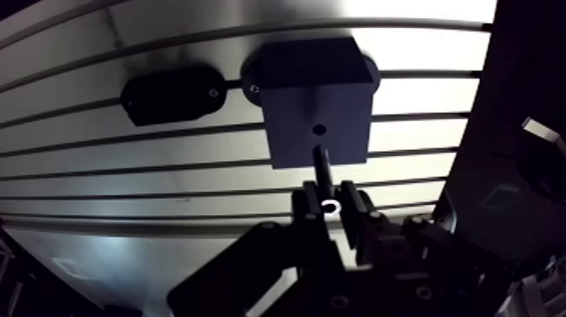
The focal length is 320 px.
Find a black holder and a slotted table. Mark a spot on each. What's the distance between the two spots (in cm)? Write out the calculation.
Black holder: at (173, 92), depth ≈ 27.0 cm
Slotted table: at (126, 169), depth ≈ 37.2 cm
Difference in the image plane ≈ 11.6 cm
Depth difference = 37.2 - 27.0 = 10.2 cm
Total distance = √(difference in the image plane² + depth difference²) = √(11.6² + 10.2²) = 15.4 cm
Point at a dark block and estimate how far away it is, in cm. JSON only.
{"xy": [316, 92], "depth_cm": 20.2}
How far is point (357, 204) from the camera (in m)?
0.149
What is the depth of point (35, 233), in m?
0.490
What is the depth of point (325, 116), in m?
0.216
